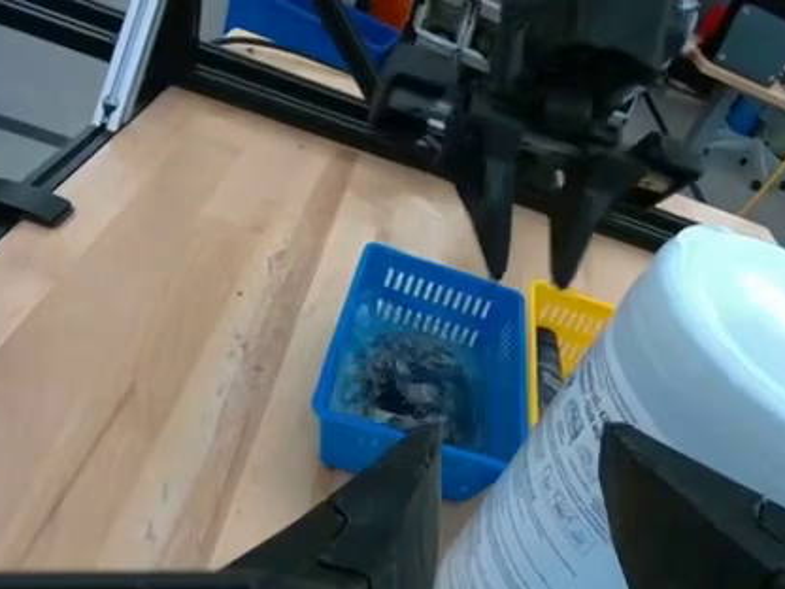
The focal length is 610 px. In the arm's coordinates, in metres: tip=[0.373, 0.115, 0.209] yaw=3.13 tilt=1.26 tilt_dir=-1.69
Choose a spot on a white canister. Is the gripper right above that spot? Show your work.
White canister: pixel (740, 435)
Where the gripper would land: below the picture
Gap right in the picture: about 0.067 m
Gap up in the picture: about 0.032 m
Picture right, in the arm's axes = (cos(yaw), sin(yaw)) = (cos(3.13), sin(3.13)) = (-1.000, 0.012)
Picture up, in the arm's axes = (-sin(yaw), cos(yaw)) = (-0.012, -1.000)
Move = gap right * picture right + gap up * picture up = 0.067 * (-1.000, 0.012) + 0.032 * (-0.012, -1.000) = (-0.067, -0.031) m
Goal = tip + move = (0.373, 0.115) + (-0.067, -0.031) = (0.306, 0.084) m
Length of the move = sqrt((-0.067)^2 + (-0.031)^2) = 0.074 m
Lined up (within 0.02 m)? 0.074 >= 0.02, so no
